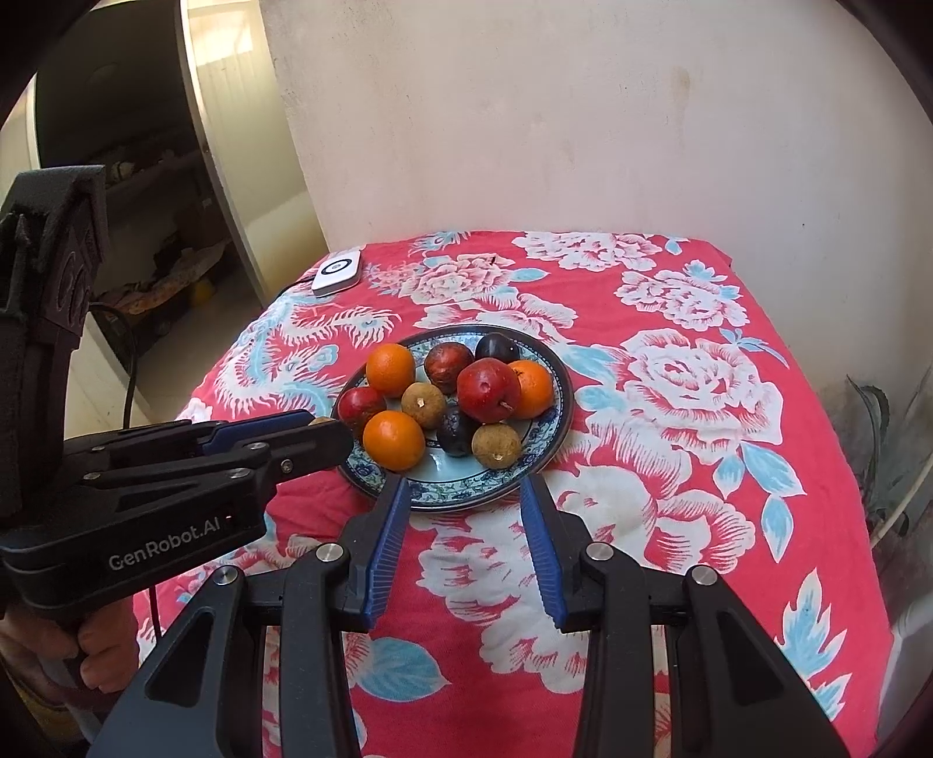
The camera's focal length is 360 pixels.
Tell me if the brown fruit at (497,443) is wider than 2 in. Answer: Nope
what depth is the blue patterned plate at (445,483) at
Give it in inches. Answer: 7
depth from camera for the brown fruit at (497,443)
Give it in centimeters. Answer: 17
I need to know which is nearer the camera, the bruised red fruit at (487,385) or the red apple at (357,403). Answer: bruised red fruit
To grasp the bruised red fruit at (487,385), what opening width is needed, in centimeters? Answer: 3
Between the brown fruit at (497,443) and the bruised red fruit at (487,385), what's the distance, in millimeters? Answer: 29
